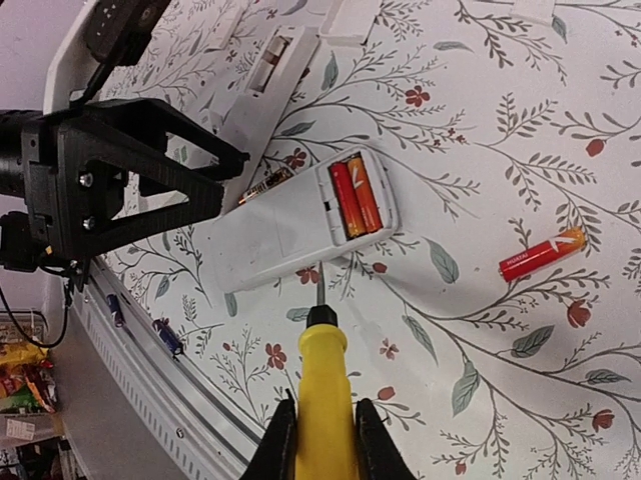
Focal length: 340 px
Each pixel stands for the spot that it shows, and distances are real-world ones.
How far from pixel (476, 82) is pixel (93, 108)? No need to be exact. approximately 21 centimeters
If I'm looking through this camera, how far away is pixel (529, 194)? No need to be exact. approximately 14 centimeters
Relative to the camera, is pixel (285, 130) nearer than pixel (93, 108)? no
